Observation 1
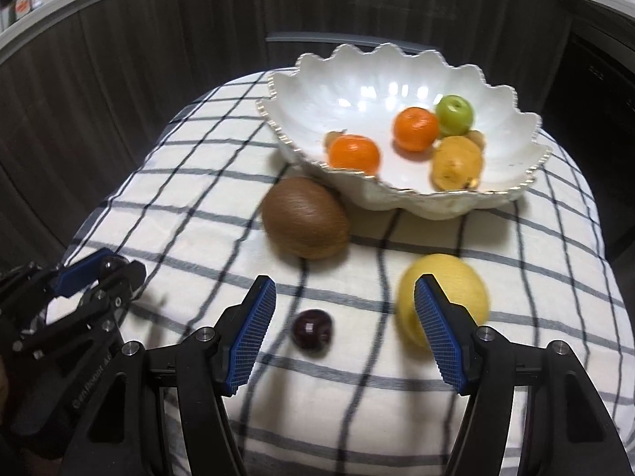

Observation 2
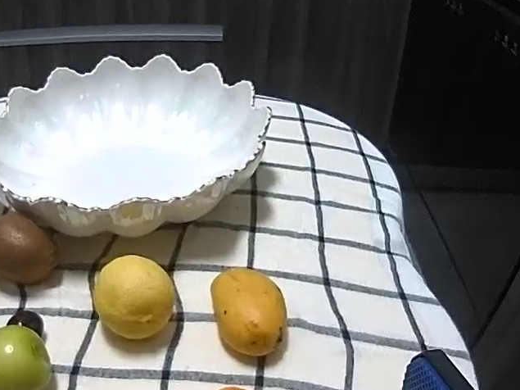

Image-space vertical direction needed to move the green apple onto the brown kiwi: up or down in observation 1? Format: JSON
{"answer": "down"}
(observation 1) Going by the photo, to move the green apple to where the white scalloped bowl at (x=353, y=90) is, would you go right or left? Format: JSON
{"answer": "left"}
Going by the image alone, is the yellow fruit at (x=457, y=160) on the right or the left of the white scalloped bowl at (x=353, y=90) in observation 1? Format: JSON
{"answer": "right"}
